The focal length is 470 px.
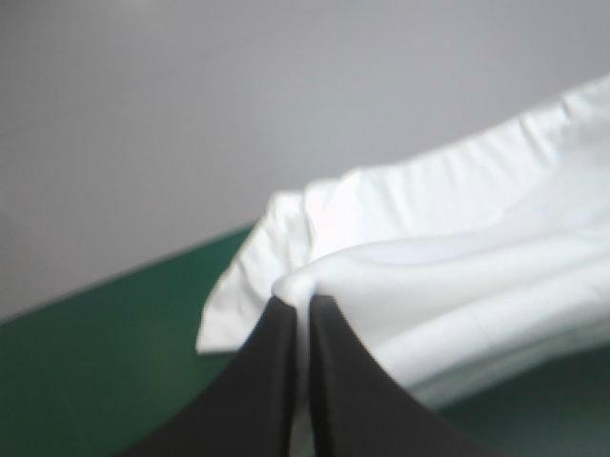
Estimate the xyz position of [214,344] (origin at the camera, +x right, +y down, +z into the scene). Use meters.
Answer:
(-0.079, 0.127, 0.432)

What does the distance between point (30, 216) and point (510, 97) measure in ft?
1.974

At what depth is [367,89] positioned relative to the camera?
0.591 metres

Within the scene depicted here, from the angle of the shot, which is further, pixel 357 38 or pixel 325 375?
pixel 357 38

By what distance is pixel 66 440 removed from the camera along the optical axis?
0.417m

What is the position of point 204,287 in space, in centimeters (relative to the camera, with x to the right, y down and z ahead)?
(-9.8, 8.3, 47.9)

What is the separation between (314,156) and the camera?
548 mm

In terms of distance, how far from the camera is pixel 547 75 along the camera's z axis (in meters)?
0.532

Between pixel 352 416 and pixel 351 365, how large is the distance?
0.016 meters

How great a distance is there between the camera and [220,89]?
26.23 inches

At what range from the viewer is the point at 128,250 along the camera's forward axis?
21.08 inches

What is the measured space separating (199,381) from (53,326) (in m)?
0.188

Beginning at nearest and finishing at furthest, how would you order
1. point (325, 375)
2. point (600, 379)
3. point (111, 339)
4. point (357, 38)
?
1. point (325, 375)
2. point (600, 379)
3. point (111, 339)
4. point (357, 38)

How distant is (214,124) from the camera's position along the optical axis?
2.055ft

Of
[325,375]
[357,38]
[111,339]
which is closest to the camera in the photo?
[325,375]

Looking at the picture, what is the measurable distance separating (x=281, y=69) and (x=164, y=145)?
0.191 metres

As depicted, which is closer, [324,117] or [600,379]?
[600,379]

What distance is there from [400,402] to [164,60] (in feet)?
2.476

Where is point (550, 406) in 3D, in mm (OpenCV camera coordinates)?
(177, 143, 339)

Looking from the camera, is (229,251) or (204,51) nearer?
(229,251)

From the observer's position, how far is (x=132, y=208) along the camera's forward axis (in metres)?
0.573

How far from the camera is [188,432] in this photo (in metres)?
0.063

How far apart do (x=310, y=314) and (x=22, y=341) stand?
501 millimetres
